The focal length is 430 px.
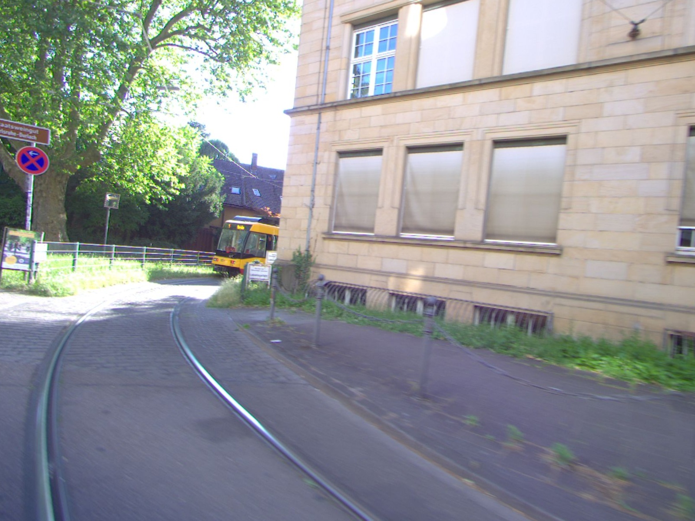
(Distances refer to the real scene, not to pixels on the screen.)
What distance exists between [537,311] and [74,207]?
24473mm

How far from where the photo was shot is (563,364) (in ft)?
21.5

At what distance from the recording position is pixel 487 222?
428 inches

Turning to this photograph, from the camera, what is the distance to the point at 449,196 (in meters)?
11.5

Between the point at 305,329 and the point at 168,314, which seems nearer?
the point at 305,329

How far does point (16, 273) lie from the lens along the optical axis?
10.9 meters

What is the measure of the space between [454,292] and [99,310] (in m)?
7.90

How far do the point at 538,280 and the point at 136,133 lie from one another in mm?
18884

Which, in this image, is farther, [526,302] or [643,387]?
[526,302]

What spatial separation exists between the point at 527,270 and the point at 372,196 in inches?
204

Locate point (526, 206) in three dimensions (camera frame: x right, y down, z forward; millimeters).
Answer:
(4419, -1283, 10302)

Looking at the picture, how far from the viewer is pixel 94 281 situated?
11.8 m

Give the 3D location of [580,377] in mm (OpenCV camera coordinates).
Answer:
(3346, 1618, 5905)

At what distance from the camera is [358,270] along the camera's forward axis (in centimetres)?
1290

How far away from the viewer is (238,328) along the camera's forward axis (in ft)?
25.5

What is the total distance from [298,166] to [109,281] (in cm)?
664

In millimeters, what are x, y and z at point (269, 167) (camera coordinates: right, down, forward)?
(-7297, -8472, 41634)

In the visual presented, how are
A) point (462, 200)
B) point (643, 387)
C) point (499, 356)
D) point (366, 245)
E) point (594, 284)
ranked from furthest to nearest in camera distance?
point (366, 245) > point (462, 200) > point (594, 284) > point (499, 356) > point (643, 387)

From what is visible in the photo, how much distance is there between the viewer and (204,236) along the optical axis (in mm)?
32960

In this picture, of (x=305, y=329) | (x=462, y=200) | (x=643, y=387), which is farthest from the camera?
(x=462, y=200)

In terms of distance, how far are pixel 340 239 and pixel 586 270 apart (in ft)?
22.9

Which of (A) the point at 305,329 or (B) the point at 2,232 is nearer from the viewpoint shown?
(A) the point at 305,329

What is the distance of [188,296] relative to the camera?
506 inches
